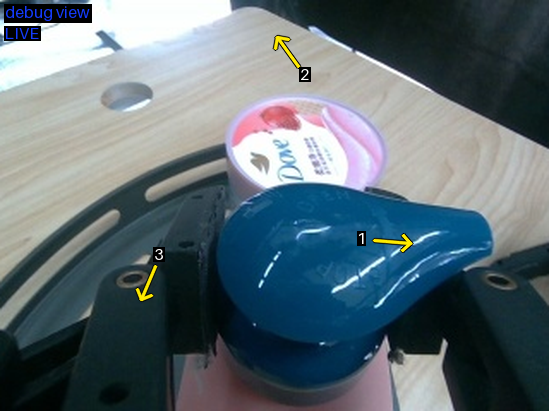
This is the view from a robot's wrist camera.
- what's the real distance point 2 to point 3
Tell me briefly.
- Just about 46 centimeters.
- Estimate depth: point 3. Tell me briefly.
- Point 3 sits about 7 centimeters away.
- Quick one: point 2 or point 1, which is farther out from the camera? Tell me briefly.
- Point 2 is farther.
